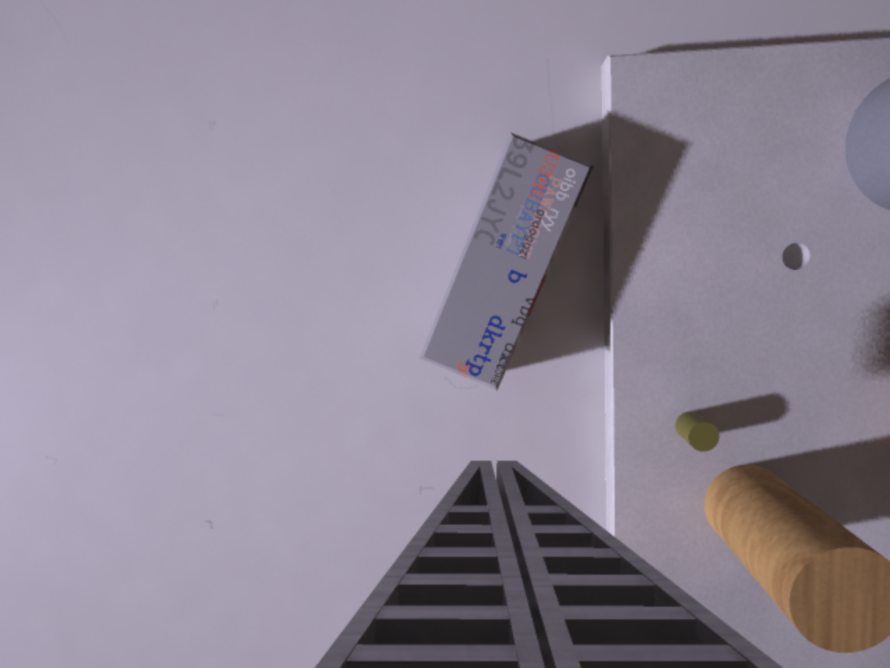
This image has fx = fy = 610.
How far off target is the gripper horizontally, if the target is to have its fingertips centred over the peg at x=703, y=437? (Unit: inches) 1.9 inches
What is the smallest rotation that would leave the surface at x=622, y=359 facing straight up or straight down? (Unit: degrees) 0°
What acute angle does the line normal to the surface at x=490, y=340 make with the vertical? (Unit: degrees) 0°
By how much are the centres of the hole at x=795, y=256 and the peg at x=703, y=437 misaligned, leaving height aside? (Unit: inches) 1.8 inches
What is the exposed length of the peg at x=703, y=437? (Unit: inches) 0.4 inches
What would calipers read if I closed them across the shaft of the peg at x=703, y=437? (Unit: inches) 0.3 inches
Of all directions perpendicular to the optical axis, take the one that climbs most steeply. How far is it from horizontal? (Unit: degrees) 8°
